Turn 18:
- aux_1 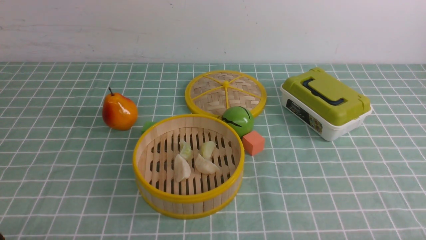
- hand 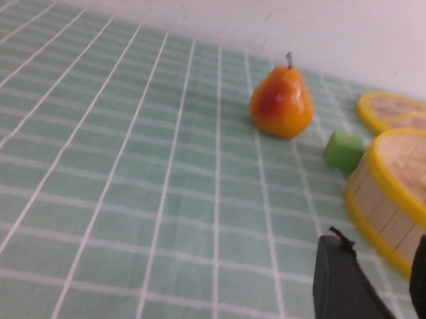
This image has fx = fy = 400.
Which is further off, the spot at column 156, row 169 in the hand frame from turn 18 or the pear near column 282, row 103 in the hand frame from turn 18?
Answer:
The pear near column 282, row 103 in the hand frame from turn 18
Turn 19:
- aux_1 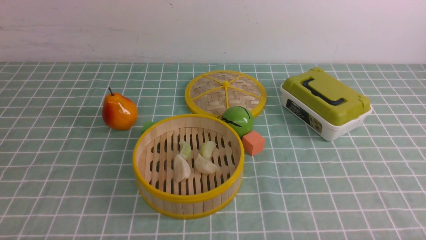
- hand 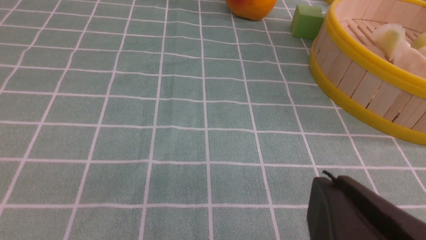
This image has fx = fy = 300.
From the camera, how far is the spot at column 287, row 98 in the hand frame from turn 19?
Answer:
About 34.4cm
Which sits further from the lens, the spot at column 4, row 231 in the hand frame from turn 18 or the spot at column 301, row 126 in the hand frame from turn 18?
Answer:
The spot at column 301, row 126 in the hand frame from turn 18
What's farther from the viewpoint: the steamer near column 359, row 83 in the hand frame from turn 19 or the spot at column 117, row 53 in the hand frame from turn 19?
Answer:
The spot at column 117, row 53 in the hand frame from turn 19
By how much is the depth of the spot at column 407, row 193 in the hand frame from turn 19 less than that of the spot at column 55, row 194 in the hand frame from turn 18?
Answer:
4.3cm
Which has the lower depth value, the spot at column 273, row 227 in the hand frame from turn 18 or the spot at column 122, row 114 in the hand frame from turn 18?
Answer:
The spot at column 273, row 227 in the hand frame from turn 18
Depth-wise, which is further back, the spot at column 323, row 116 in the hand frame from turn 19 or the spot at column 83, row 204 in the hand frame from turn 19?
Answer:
The spot at column 323, row 116 in the hand frame from turn 19
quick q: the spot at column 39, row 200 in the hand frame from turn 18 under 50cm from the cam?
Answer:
Yep
